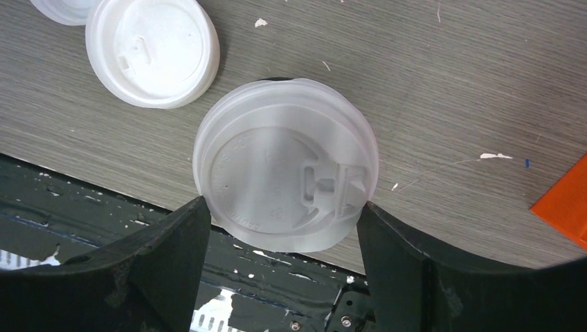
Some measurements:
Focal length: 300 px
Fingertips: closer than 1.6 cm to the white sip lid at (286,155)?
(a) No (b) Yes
(a)
